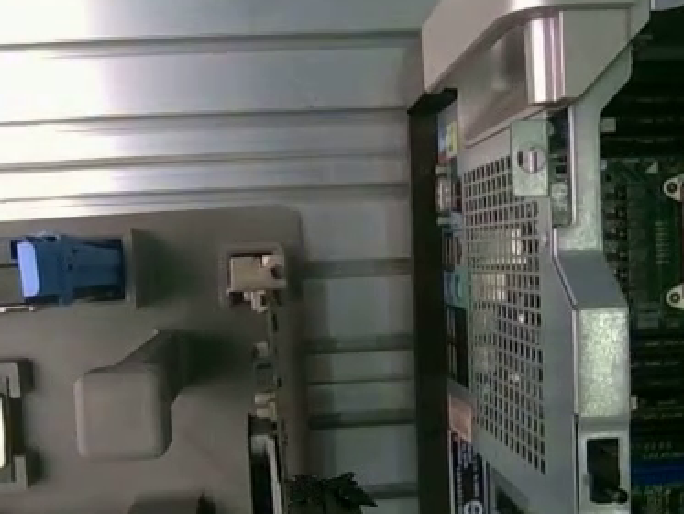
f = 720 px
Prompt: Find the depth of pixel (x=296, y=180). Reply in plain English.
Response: 38 cm.

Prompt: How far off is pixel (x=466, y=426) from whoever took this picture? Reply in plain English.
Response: Its depth is about 33 cm.

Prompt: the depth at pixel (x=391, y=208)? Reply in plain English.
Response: The camera is 38 cm from pixel (x=391, y=208).

